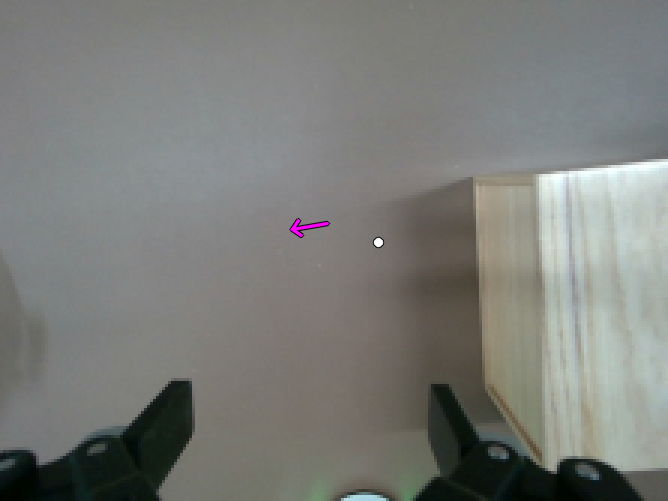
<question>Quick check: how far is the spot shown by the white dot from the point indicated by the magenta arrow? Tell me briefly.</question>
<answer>Roughly 13.5 centimeters in a straight line.</answer>
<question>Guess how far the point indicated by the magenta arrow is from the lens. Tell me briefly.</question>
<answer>About 63.1 centimeters from the camera.</answer>
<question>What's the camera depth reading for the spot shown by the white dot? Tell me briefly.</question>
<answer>Roughly 63.1 centimeters.</answer>
